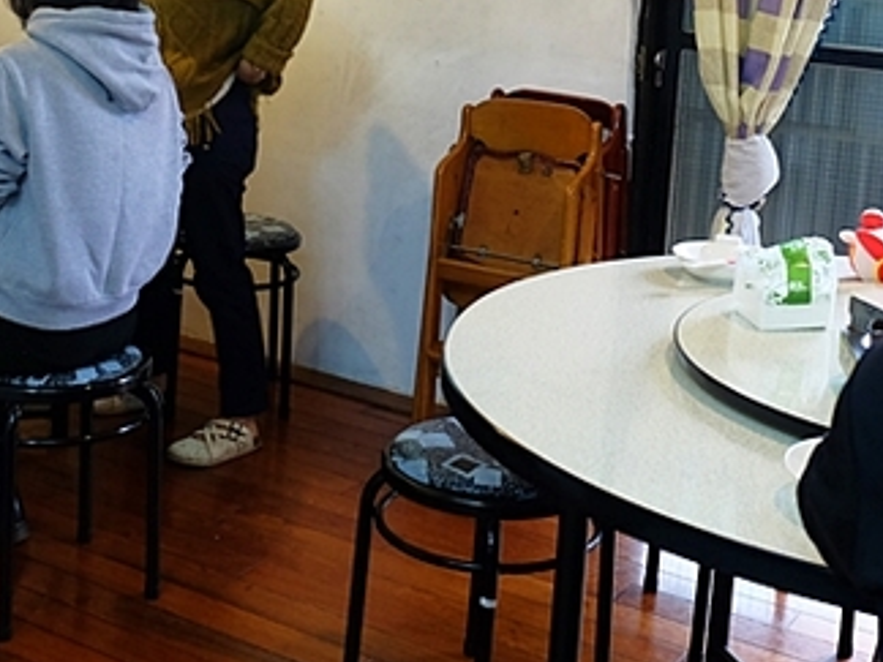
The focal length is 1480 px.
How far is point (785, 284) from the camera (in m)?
2.048
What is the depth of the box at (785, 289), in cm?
209.3
